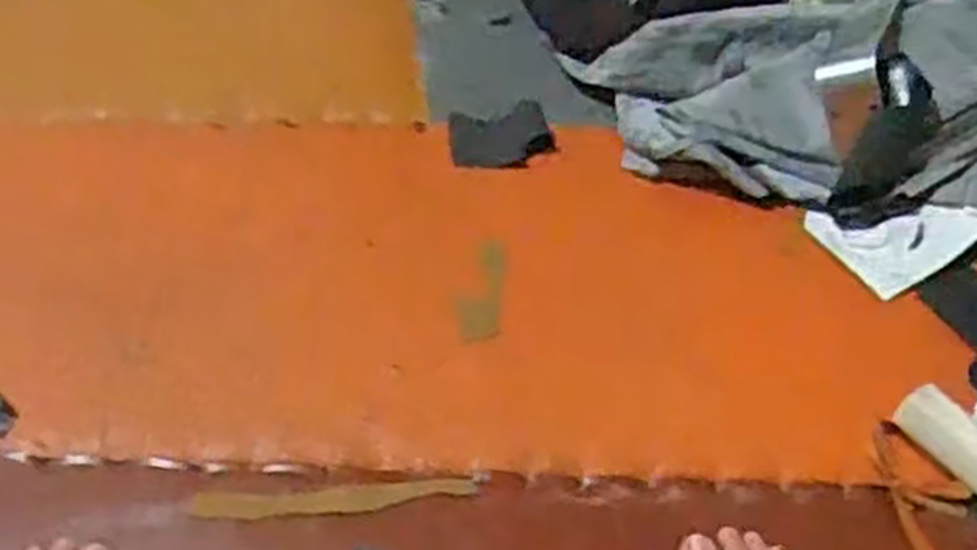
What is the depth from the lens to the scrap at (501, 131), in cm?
122.3
